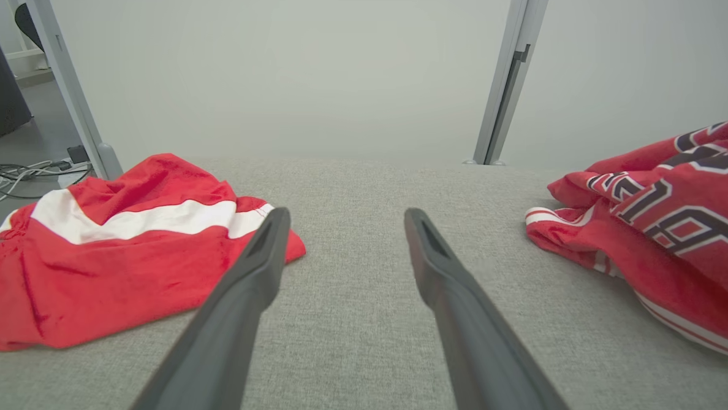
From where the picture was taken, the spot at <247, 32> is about 60.9 cm away.
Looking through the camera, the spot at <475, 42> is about 59.9 cm away.
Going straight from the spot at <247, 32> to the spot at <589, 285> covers 70.6 cm.
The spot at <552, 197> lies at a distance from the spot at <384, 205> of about 19.7 cm.
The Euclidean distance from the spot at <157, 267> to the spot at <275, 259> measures 18.8 cm.
